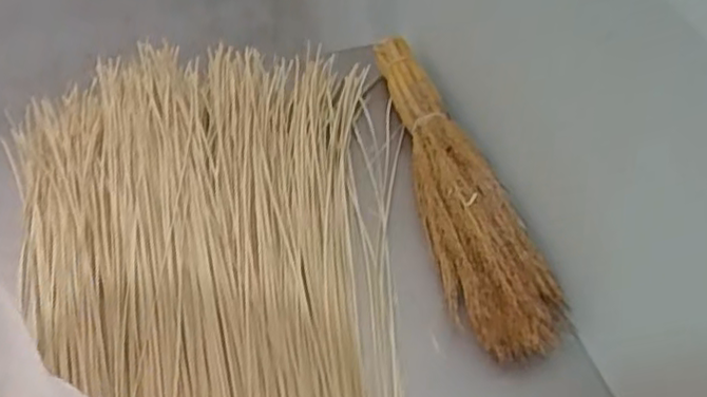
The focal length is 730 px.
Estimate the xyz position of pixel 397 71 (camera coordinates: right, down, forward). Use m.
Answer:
(0.050, -0.144, 0.835)

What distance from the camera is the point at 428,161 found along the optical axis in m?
0.729

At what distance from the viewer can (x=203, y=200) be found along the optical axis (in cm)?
70.3

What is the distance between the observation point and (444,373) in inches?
25.83

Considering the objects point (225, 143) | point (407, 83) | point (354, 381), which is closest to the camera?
point (354, 381)

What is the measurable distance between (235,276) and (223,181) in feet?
0.370

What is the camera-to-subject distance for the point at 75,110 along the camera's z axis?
763mm

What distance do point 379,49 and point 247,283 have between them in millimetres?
344

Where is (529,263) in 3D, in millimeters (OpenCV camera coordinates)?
(154, 57, 643)

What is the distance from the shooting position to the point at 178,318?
630 millimetres

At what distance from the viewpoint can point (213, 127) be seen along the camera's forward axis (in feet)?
2.446

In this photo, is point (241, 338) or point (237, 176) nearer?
point (241, 338)

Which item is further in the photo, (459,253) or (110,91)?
(110,91)

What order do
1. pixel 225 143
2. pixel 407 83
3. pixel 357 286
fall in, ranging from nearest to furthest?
1. pixel 357 286
2. pixel 225 143
3. pixel 407 83

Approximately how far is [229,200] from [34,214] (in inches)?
7.69

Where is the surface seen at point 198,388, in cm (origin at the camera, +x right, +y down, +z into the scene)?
(-12.5, 15.4, 59.5)

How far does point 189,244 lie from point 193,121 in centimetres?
14.3

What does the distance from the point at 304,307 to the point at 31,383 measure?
375 mm

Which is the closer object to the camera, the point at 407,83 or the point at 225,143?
the point at 225,143

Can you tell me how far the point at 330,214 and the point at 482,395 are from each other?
22.2 centimetres

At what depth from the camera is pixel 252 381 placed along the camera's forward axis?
1.955 ft

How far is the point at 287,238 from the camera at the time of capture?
2.283 feet

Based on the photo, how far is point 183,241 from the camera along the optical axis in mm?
671
